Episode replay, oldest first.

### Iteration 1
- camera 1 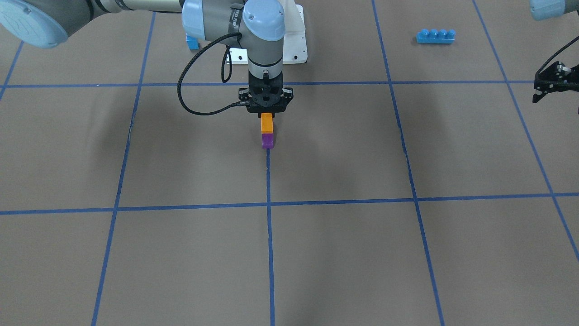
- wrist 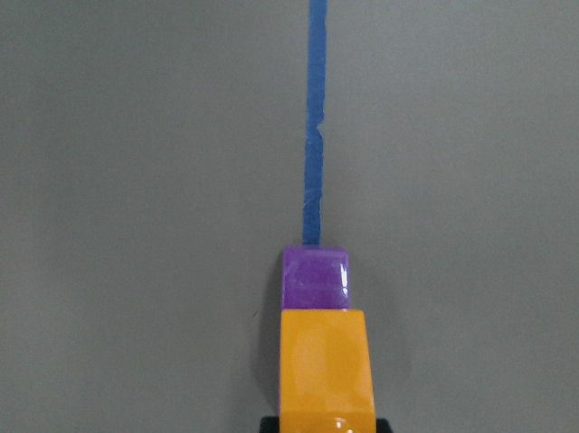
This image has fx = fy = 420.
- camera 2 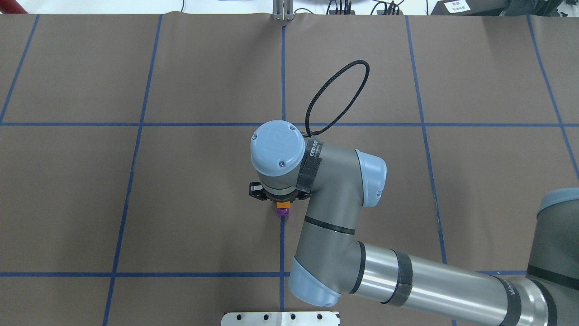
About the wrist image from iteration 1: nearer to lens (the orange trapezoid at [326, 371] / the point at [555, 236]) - the orange trapezoid at [326, 371]
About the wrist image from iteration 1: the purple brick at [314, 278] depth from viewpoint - 7.7 inches

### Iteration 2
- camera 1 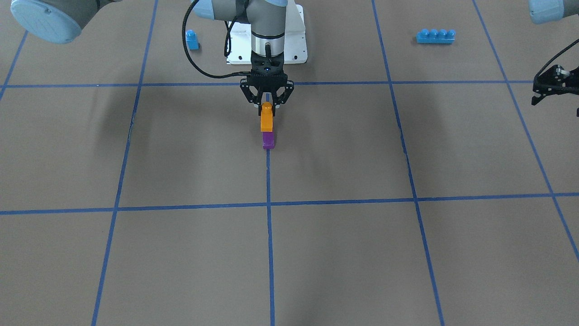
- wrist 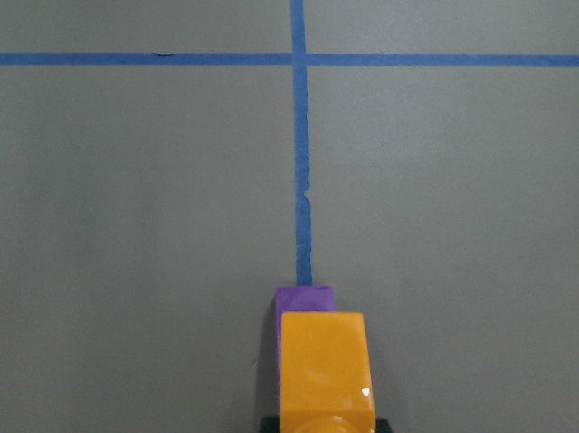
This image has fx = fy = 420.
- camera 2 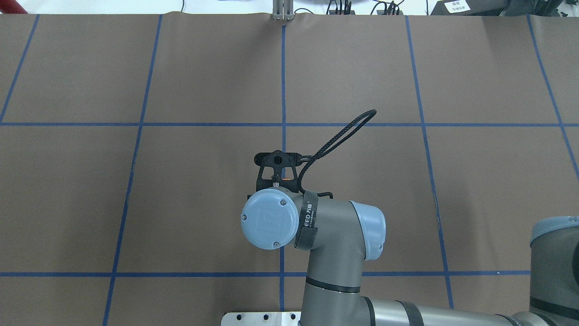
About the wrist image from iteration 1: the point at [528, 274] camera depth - 8.8 inches
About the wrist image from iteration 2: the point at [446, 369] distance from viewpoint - 9.2 inches
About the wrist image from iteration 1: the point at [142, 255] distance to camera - 8.8 inches
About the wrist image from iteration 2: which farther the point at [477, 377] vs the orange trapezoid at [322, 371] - the point at [477, 377]
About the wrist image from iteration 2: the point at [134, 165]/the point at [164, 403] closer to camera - the point at [164, 403]
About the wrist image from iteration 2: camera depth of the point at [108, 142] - 10.8 inches
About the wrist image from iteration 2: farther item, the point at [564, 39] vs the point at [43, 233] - the point at [564, 39]
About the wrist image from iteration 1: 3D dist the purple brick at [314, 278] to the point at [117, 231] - 4.3 inches
